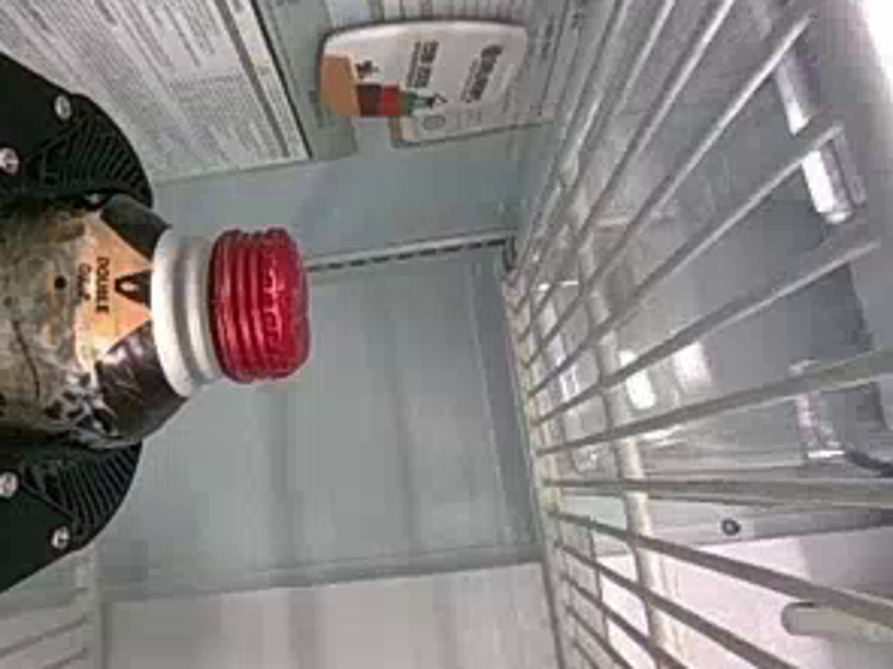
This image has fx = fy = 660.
Seen from in front of a backlit sign showing this photo, does the red cap at (255, 267) appear to the right or left of the bottle at (25, 322)?
right
Which way, left or right in the camera's view, would the bottle at (25, 322) move if kicked on the side turned toward the red cap at (255, 267)?
left
